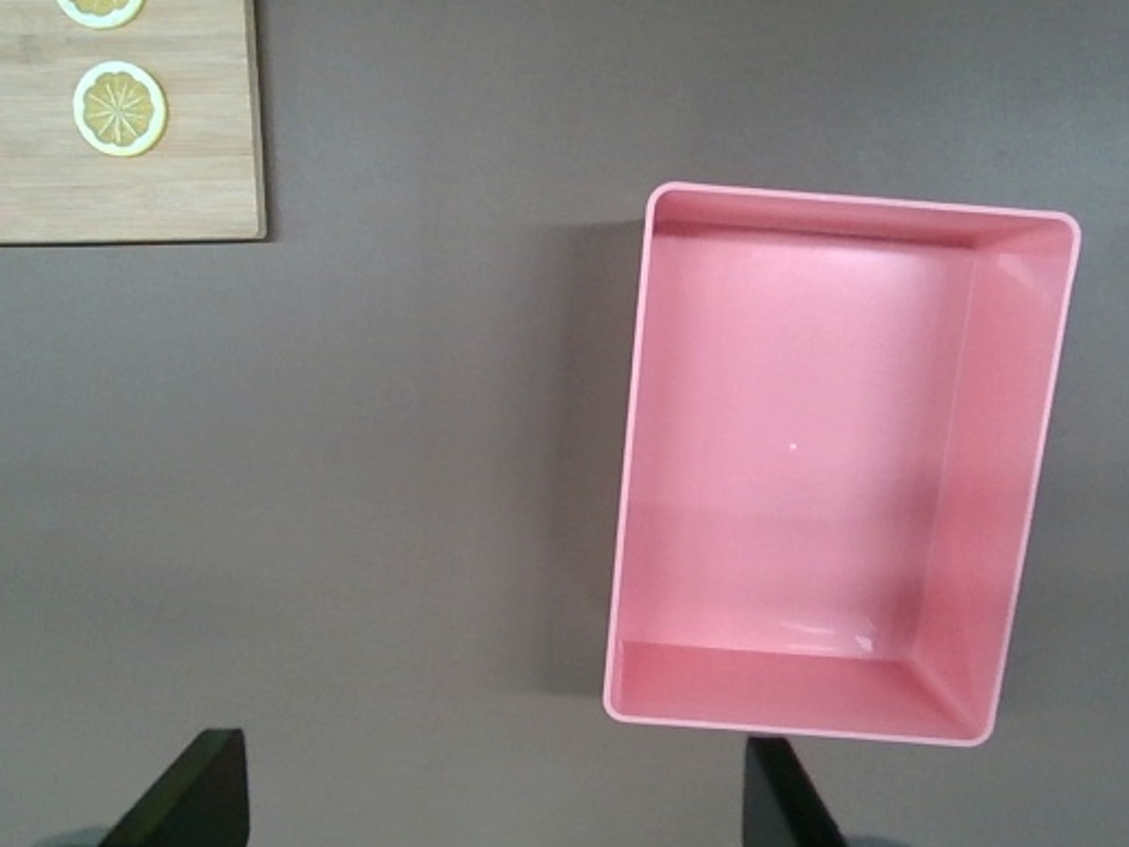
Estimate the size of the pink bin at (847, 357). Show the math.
Physical span: about 32.7 cm
Opposite edges: (817, 731), (864, 199)
Span in the image = sqrt((864 - 817)^2 + (731 - 199)^2) = 534 px
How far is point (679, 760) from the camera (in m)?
0.64
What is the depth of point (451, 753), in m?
0.64
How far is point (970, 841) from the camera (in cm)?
64.0
